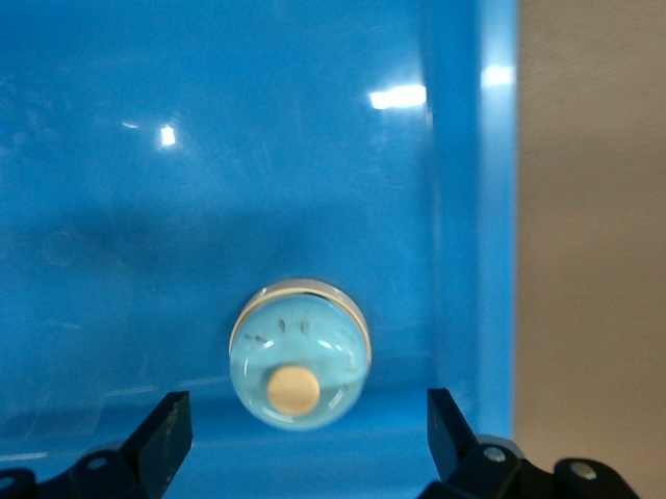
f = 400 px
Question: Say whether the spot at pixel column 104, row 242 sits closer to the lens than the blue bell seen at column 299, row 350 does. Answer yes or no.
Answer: no

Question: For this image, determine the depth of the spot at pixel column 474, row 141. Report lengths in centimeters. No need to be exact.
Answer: About 15 cm from the camera.

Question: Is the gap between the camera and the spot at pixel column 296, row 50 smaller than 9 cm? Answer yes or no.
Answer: no

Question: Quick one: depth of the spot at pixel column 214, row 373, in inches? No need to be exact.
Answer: Depth: 8 in.

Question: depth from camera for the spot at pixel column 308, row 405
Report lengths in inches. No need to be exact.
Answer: 6 in, roughly.

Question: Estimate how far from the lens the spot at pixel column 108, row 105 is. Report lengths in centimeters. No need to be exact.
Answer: That's 17 cm.

